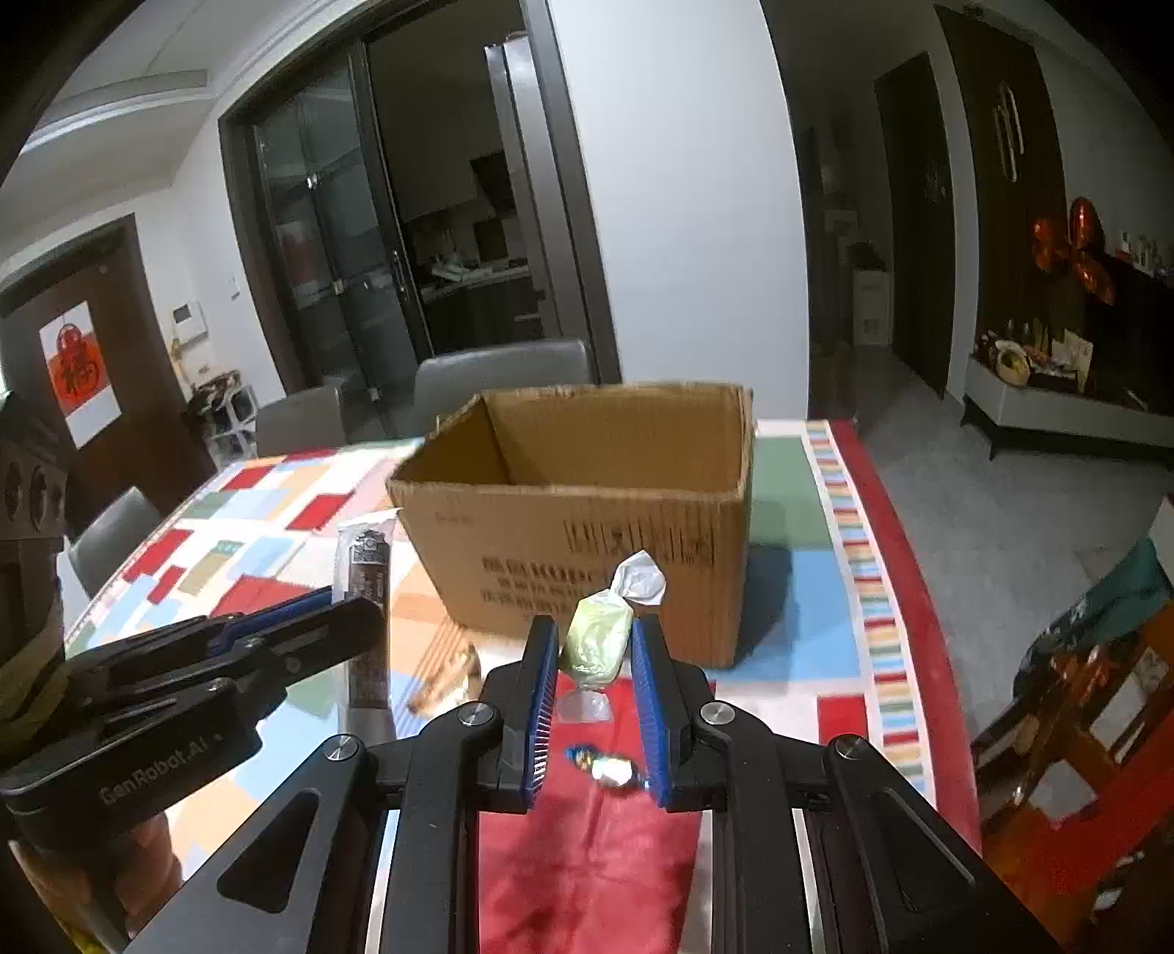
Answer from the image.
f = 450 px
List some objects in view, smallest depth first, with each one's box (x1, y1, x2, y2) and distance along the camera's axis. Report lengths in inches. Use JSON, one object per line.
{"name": "gold wrapped candy", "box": [566, 744, 646, 792], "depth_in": 9.3}
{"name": "cardboard box", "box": [387, 385, 754, 666], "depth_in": 9.9}
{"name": "dark grey chair", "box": [414, 338, 593, 430], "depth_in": 30.6}
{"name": "dark grey chair", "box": [255, 385, 346, 456], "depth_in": 33.8}

